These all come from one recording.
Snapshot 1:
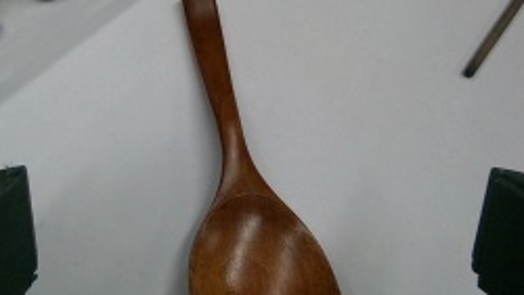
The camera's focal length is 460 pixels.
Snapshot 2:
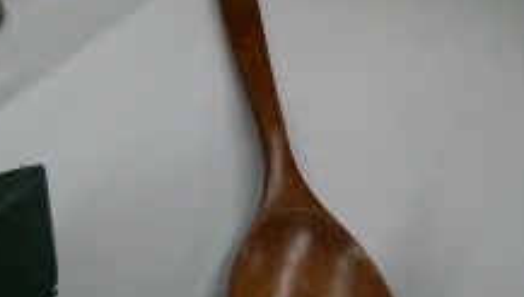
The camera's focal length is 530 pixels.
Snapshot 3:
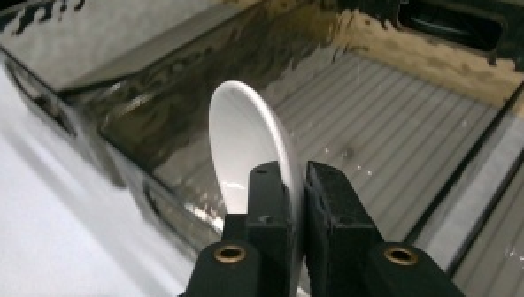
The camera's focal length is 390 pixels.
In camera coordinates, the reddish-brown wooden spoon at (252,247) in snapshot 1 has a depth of 13.4 centimetres.
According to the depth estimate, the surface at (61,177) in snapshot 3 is 27.6 centimetres from the camera.
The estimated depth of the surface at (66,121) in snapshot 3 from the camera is 24.2 centimetres.
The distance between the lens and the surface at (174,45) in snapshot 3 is 39.2 centimetres.
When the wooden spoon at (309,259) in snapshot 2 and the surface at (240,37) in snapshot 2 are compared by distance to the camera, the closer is the wooden spoon at (309,259) in snapshot 2.
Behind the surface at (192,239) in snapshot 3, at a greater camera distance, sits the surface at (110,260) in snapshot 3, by 3.6 centimetres.
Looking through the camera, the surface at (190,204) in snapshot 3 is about 15.5 centimetres away.
